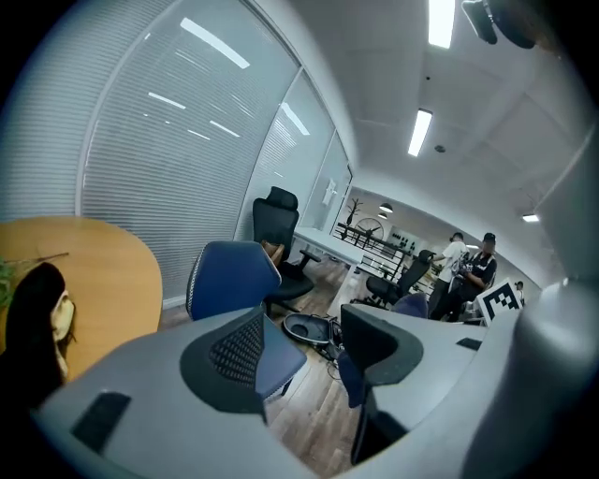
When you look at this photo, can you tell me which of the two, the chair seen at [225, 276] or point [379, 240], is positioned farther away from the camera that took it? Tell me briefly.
Looking at the chair seen at [225, 276] and point [379, 240], the one further back is point [379, 240].

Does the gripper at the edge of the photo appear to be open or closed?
The gripper appears to be open, as there is a wide gap between its two dark pads.

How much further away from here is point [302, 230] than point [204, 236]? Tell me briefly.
From the camera, point [302, 230] is more distant than point [204, 236] by 0.977 m.

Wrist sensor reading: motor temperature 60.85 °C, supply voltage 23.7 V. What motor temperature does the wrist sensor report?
The wrist sensor reports a motor temperature of 60.85 °C.

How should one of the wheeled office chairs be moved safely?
Roll it slowly by its backrest.

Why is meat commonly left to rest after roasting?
Resting allows the juices to redistribute, so that less liquid is lost when the meat is carved.

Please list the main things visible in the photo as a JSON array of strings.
["office chairs", "wooden table", "white table", "glass partition with blinds", "ceiling lights", "people", "black-and-white marker", "wooden floor"]

